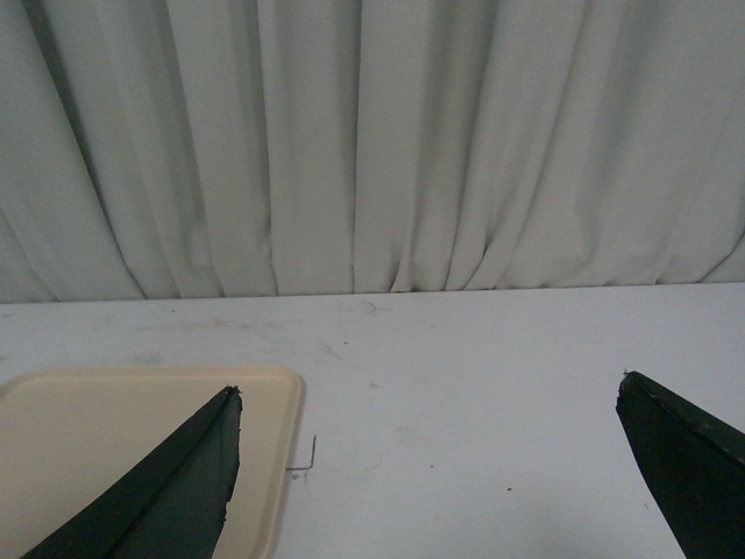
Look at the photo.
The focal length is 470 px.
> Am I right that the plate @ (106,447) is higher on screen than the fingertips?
Nope.
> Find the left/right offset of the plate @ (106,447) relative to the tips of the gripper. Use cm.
Best guess: 24.9 cm to the left.
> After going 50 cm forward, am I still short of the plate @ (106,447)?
Nope
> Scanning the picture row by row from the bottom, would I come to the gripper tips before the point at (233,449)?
Nope.
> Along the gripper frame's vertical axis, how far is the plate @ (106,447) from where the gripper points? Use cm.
26.5 cm down relative to the gripper axis.
